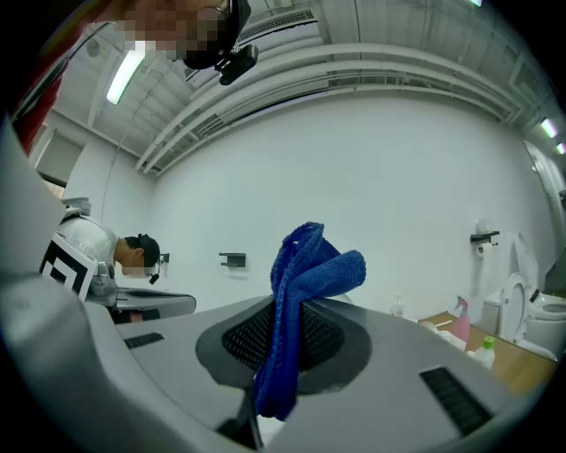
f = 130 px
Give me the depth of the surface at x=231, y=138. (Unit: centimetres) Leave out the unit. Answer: 139.2
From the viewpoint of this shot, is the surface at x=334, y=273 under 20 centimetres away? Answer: yes
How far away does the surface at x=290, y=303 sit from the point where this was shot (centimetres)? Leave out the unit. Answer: 9.0
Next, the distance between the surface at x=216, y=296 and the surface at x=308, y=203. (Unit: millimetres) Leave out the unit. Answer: 1033
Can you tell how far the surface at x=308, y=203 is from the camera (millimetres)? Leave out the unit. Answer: 869
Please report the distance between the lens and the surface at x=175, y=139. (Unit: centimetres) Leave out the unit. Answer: 136.8
